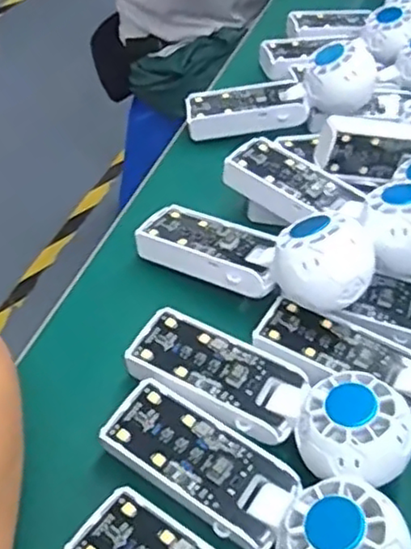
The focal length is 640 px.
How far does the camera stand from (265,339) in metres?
0.41

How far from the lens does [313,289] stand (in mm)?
390

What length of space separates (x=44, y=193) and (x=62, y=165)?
9.8 cm

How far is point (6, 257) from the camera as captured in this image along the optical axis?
1889mm

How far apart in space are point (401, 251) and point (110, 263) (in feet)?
0.69

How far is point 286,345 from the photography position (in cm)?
40.7

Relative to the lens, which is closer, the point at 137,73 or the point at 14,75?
the point at 137,73

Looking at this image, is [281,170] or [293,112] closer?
[281,170]

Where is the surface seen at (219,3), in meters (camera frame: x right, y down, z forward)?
(0.022, -0.426, 1.000)

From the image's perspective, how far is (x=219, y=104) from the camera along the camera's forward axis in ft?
1.95

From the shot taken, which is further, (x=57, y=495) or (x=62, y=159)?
(x=62, y=159)

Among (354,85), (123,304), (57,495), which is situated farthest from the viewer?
(354,85)

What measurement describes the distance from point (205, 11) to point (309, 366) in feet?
2.55

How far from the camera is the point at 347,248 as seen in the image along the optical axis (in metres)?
0.39

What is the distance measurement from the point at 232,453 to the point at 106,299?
6.44 inches

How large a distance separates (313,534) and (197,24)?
880mm

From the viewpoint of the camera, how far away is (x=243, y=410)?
37.7 cm

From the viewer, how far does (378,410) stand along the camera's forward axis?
0.34 metres

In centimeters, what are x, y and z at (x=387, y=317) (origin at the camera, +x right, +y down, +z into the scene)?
(12.3, 2.9, 42.8)

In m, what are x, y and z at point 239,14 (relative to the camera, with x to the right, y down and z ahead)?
(0.054, -0.418, 1.022)

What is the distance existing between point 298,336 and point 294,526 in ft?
0.44

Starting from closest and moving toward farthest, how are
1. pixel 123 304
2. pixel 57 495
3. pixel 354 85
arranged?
pixel 57 495, pixel 123 304, pixel 354 85

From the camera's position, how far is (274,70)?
64.1cm
